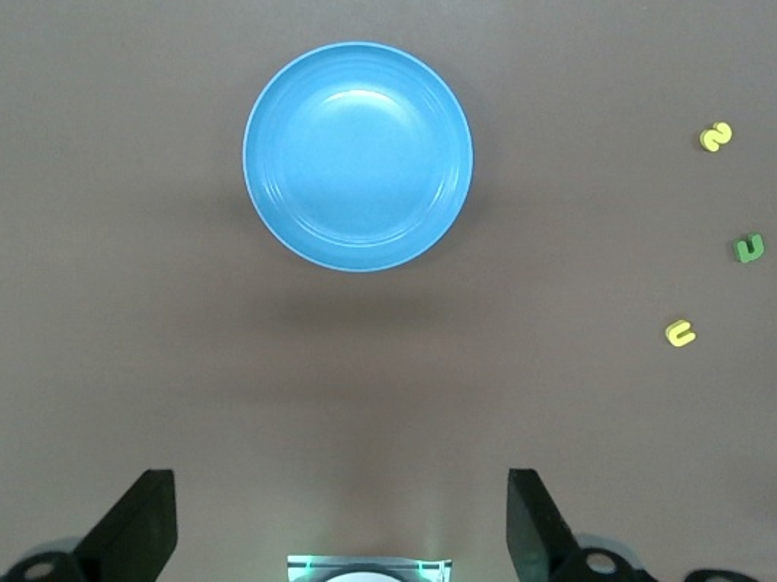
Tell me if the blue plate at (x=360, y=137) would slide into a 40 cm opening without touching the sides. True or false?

true

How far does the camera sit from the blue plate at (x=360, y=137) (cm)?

49.6

